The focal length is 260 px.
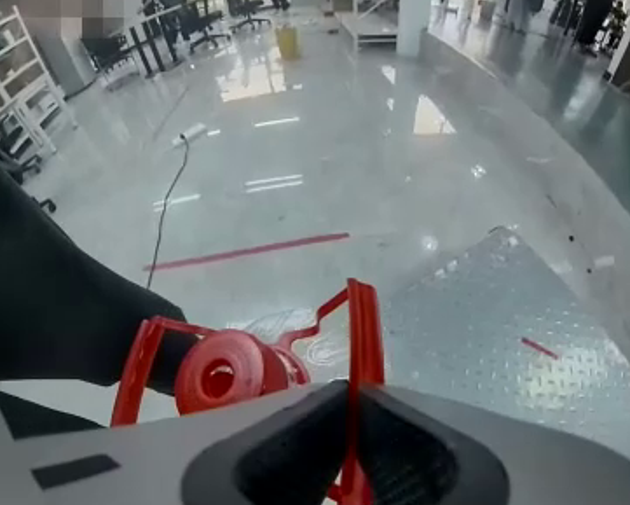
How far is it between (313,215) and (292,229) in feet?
0.358

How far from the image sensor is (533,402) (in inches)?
17.56

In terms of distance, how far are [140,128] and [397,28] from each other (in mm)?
2733

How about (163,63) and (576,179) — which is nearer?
(576,179)

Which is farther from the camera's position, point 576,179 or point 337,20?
point 337,20

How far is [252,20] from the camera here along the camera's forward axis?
3.639 m

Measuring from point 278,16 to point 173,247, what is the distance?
15.962ft

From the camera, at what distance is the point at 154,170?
1504mm

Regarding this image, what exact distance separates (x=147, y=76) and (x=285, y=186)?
337.9 cm

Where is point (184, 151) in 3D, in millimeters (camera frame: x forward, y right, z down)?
(1568, -838, -631)

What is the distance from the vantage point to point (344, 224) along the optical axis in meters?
1.066

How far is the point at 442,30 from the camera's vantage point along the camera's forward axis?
1.919 meters

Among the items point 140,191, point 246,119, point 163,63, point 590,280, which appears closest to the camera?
point 590,280

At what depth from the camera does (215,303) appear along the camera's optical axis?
950 millimetres

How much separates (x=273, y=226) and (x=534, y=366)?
1028mm

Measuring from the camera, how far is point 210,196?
4.190 feet

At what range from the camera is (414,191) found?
3.683 ft

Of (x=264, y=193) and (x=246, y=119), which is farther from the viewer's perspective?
(x=246, y=119)

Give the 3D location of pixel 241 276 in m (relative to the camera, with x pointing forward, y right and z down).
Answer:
(0.997, -0.278, 0.092)

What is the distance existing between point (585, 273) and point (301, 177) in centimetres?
137.7

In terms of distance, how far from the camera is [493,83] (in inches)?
48.95

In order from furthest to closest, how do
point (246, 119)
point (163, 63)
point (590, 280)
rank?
1. point (163, 63)
2. point (246, 119)
3. point (590, 280)

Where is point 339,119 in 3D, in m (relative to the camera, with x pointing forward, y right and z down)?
(1.538, 0.135, -0.826)
